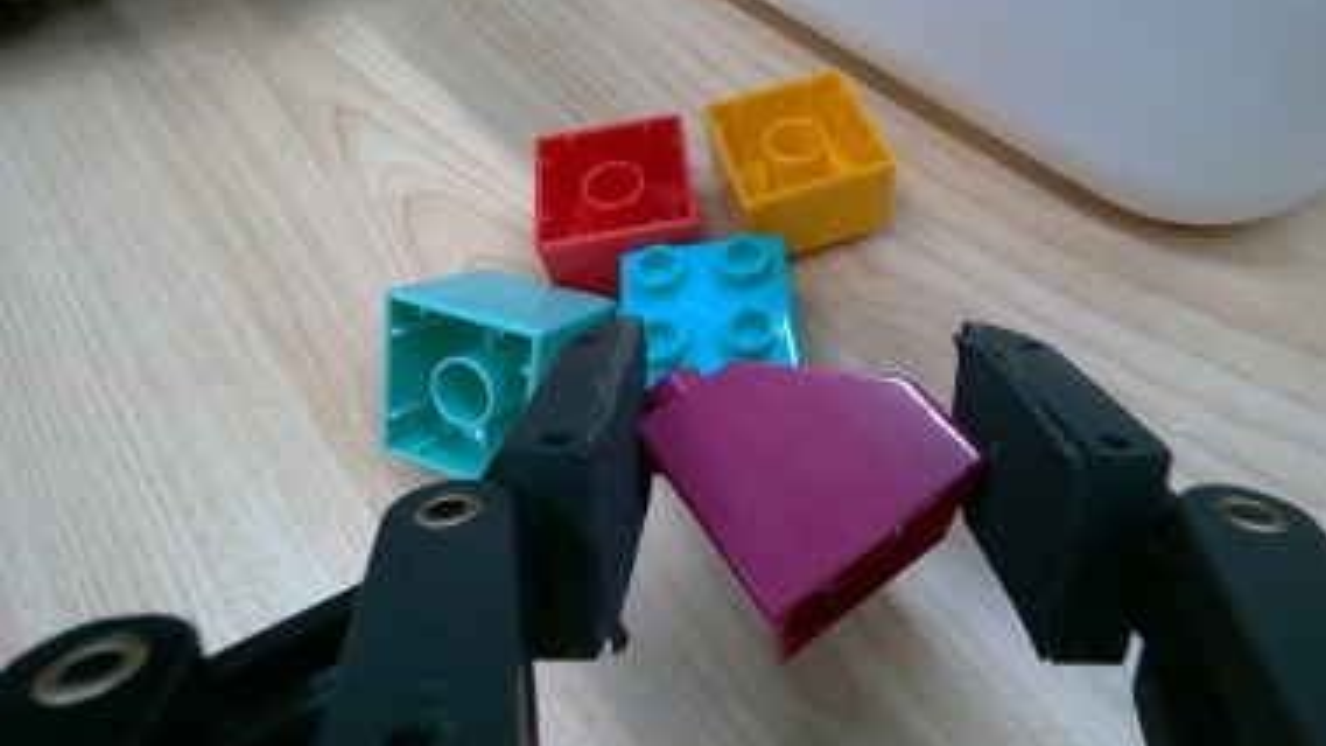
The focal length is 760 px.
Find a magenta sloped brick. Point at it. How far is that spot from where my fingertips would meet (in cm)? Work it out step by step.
Where the fingertips would meet: at (799, 415), depth ≈ 11.2 cm
Magenta sloped brick: at (806, 478), depth ≈ 9.1 cm
Forward = object depth - fingertip depth = 9.1 - 11.2 = -2.1 cm
Right of the fingertips ≈ -0.1 cm
Down from the fingertips ≈ 0.6 cm
Distance = √(forward² + right² + down²) = √((-2.1)² + (-0.1)² + 0.6²) = 2.2 cm
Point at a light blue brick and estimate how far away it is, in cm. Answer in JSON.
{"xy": [711, 302], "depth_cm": 13.9}
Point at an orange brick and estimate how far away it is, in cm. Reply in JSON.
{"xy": [799, 152], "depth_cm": 16.3}
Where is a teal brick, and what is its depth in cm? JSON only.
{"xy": [470, 369], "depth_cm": 13.6}
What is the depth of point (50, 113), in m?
0.221
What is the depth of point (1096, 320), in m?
0.153
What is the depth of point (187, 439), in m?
0.158
